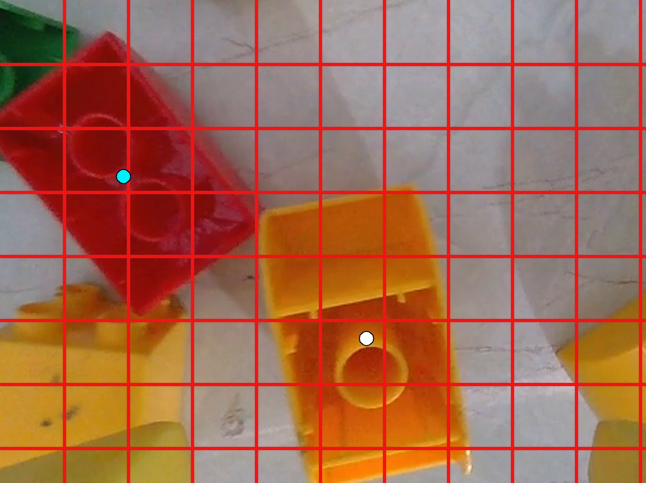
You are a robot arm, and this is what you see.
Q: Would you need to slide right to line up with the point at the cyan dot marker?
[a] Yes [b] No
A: b
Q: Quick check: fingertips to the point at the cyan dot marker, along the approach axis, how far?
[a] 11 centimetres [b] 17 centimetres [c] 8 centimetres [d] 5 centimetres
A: d
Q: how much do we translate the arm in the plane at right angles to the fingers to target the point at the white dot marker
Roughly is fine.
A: 0 centimetres left, 1 centimetre up
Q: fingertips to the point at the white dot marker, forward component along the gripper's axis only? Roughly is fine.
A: 2 centimetres
